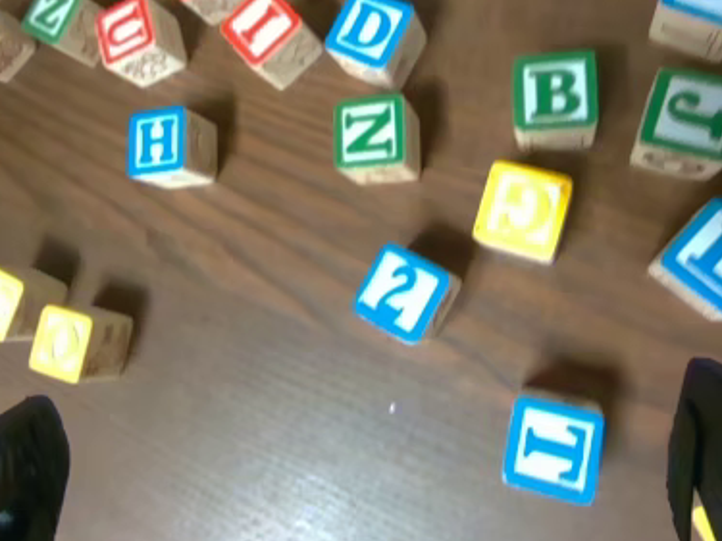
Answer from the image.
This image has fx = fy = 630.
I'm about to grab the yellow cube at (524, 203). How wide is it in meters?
0.030 metres or so.

